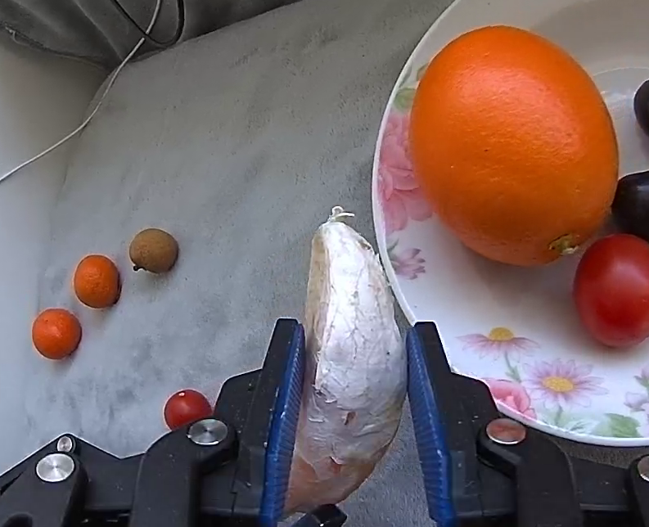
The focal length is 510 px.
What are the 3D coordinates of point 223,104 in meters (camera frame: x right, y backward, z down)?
(-0.064, -0.302, -0.099)

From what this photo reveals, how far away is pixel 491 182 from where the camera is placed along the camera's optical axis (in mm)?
124

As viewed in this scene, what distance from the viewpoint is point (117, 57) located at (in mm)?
428

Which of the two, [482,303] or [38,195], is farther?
[38,195]

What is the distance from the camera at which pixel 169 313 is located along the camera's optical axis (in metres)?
0.29

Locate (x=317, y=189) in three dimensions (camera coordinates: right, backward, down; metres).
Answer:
(-0.003, -0.241, -0.035)

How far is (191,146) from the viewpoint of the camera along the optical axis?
314 millimetres

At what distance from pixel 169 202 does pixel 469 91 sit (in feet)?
0.77

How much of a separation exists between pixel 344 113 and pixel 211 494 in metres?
0.20

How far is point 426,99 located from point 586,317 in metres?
0.08

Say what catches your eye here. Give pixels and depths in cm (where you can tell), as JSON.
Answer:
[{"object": "small tomato", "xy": [186, 408]}, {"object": "red tomato", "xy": [621, 288], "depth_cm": 12.3}, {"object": "segment", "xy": [353, 345], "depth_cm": 11.2}]

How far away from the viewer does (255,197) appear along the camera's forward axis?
0.27 metres

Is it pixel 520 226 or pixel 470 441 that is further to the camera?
pixel 520 226

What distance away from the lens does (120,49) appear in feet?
1.33

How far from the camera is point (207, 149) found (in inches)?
11.91

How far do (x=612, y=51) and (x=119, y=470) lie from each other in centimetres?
20.1

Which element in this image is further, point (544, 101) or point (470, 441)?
point (544, 101)

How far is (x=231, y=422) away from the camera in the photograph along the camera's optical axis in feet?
0.30
